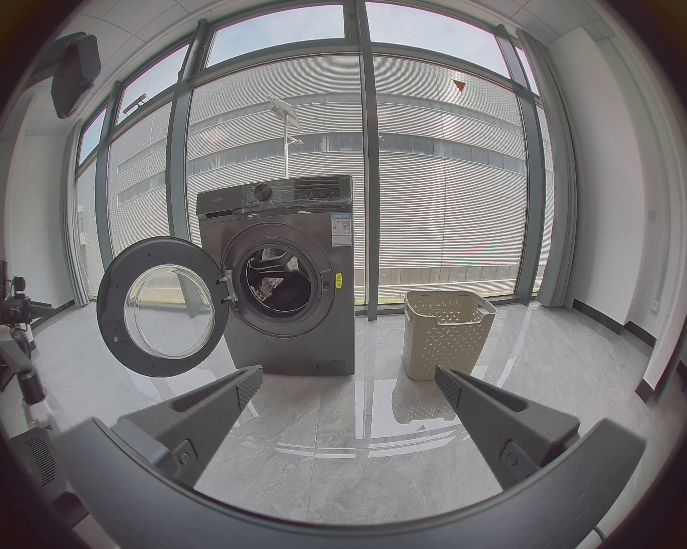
- Looking at this photo, what's the depth of the spot at pixel x=262, y=350? Use inches. A rough figure will do. Tell me briefly.
- About 29in from the camera.
- Looking at this photo, what's the depth of the spot at pixel x=357, y=130? Use inches. A rough figure will do. Tell me briefly.
- About 42in from the camera.
- Looking at this photo, what's the depth of the spot at pixel x=482, y=266? Use inches. A rough figure will do. Tell me briefly.
- About 53in from the camera.
- Looking at this photo, what's the depth of the spot at pixel x=337, y=151? Use inches. A rough figure will do. Tell me briefly.
- About 44in from the camera.
- Looking at this photo, what's the depth of the spot at pixel x=365, y=423? Use inches. A rough figure will do. Tell me briefly.
- About 22in from the camera.
- Looking at this photo, what's the depth of the spot at pixel x=245, y=151? Use inches. A rough figure will do. Tell me briefly.
- About 43in from the camera.
- Find out if the spot at pixel x=279, y=143 is farther than 68in from the camera
Reply YES or NO.
- NO
- Any idea how far the spot at pixel x=245, y=151 is from the spot at pixel x=365, y=423? Use inches. A rough figure will do. Tell me briefly.
- They're about 67in apart.
